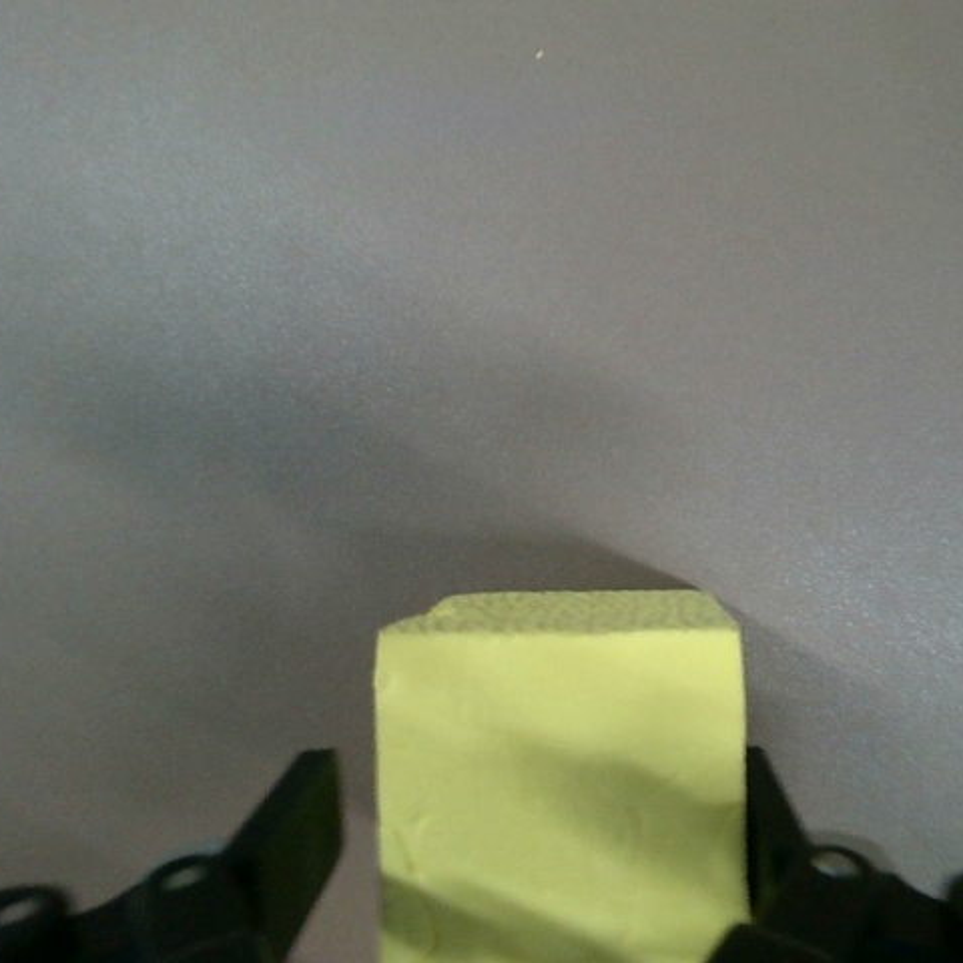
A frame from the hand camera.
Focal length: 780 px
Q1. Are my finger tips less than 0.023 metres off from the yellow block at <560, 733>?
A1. No

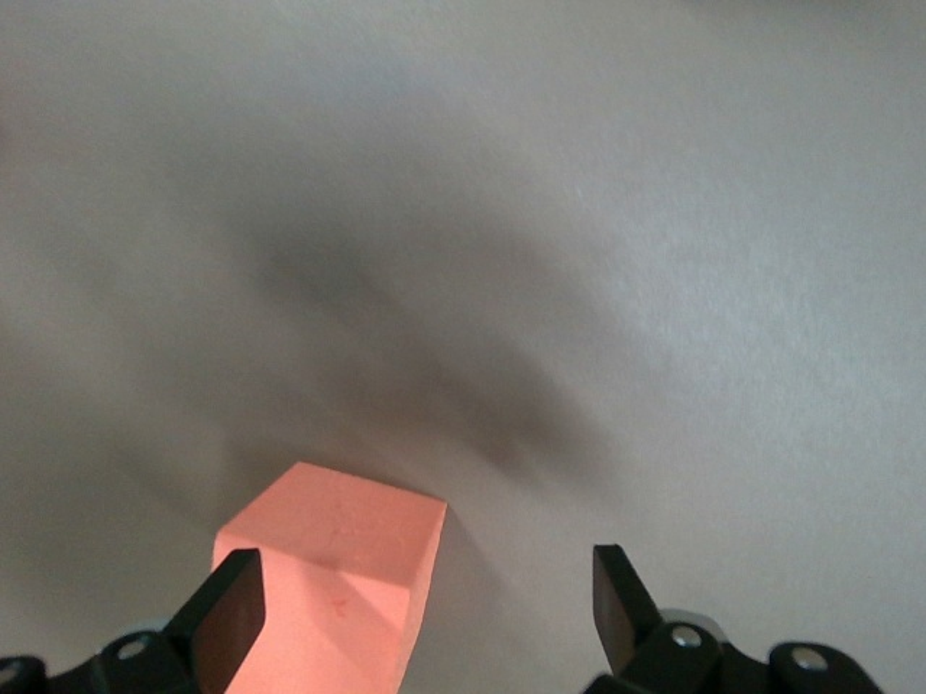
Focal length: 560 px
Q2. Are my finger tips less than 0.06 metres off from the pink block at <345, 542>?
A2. Yes

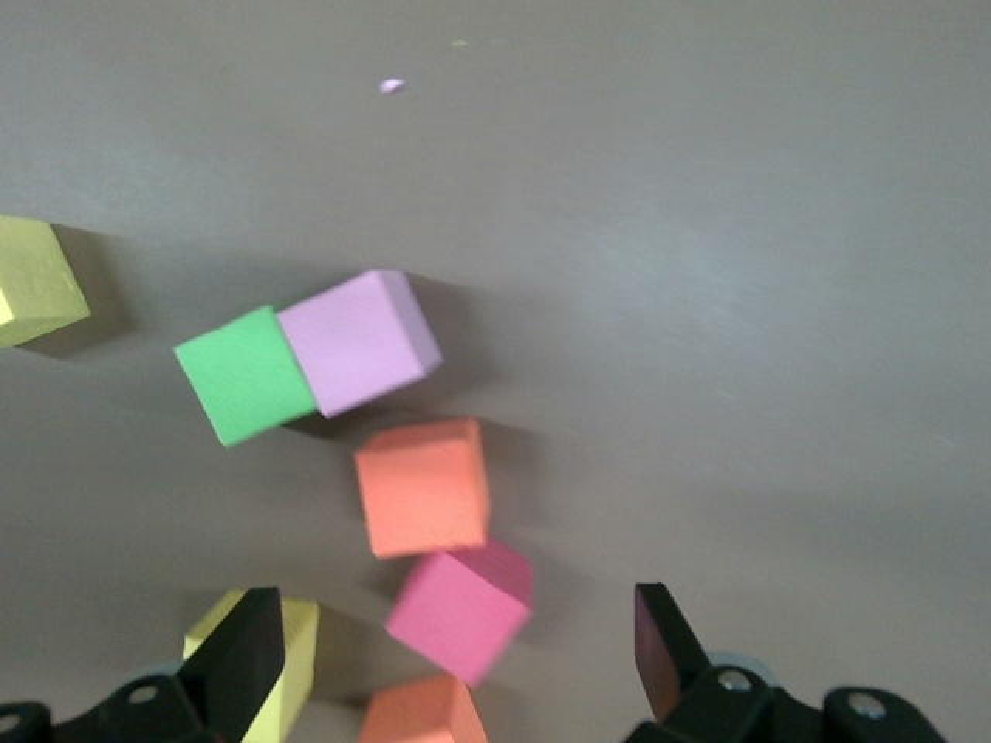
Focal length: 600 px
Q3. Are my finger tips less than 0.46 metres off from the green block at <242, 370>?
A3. Yes

